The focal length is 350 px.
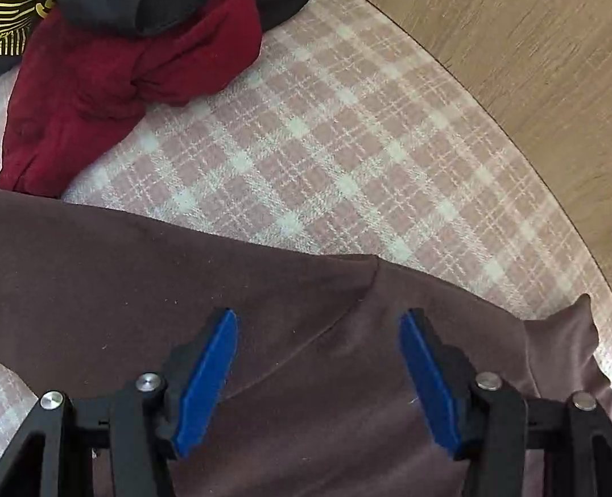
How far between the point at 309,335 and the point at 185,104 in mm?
163

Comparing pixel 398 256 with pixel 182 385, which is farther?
pixel 398 256

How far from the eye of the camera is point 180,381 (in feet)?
0.254

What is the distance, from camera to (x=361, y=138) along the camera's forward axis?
0.218m

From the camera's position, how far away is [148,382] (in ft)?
0.249

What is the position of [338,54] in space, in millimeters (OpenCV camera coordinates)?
(23, -143, 229)

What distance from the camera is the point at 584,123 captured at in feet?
0.557

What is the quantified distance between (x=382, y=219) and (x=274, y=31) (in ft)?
0.544

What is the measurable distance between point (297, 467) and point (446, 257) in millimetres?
149

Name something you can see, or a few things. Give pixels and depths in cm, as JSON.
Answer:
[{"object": "plaid blanket", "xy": [343, 161], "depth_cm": 21.4}]

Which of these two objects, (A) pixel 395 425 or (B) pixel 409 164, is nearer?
(A) pixel 395 425

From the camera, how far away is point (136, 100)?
18.4cm

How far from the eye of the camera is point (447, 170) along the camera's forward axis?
8.63 inches

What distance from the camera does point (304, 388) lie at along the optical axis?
0.500 ft

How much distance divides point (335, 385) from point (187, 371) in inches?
3.52

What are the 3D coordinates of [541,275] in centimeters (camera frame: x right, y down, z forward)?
(16.9, 2.3, 21.0)

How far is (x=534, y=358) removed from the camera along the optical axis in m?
0.160

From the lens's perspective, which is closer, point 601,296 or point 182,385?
point 182,385
